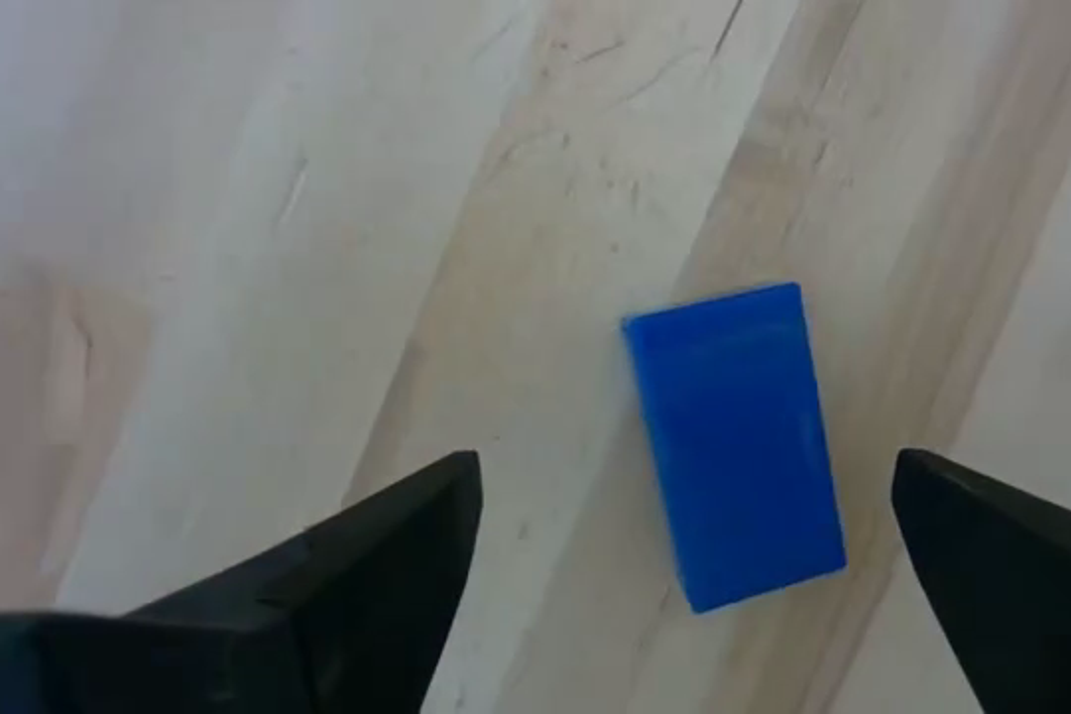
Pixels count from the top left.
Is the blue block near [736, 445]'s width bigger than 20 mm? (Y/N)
Y

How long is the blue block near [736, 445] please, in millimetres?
60

